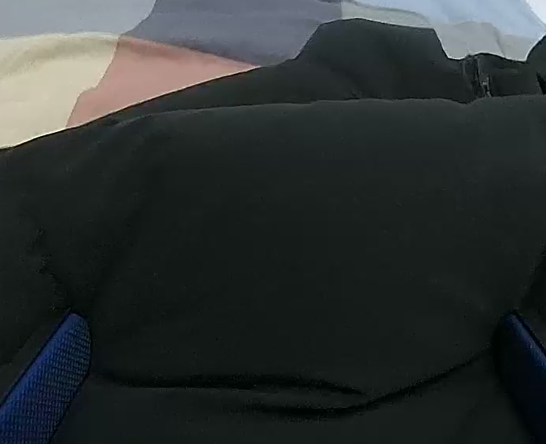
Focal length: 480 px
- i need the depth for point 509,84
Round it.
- 27 centimeters
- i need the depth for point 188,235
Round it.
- 10 centimeters
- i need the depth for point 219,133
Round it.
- 11 centimeters
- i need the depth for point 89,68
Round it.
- 34 centimeters
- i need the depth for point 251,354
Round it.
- 10 centimeters
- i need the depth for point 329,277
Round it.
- 10 centimeters
